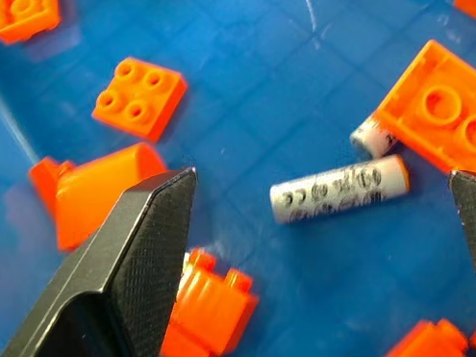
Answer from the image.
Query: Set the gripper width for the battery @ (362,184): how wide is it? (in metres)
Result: 0.013
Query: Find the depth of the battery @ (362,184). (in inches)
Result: 4.8
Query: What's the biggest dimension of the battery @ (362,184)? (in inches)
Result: 1.8
